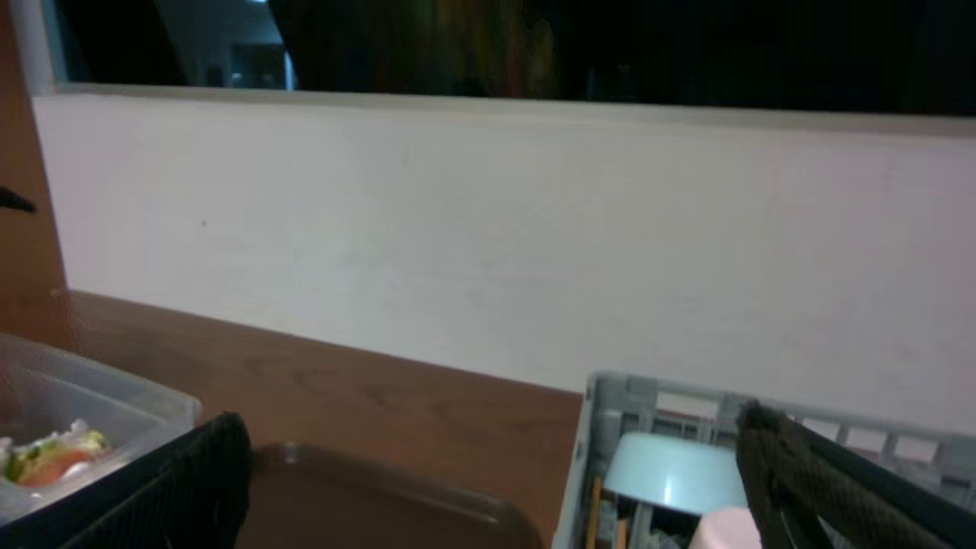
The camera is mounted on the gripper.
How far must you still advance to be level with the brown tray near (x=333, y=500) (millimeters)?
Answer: 258 millimetres
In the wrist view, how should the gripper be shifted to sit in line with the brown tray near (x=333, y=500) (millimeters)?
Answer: 143 millimetres to the left and 315 millimetres down
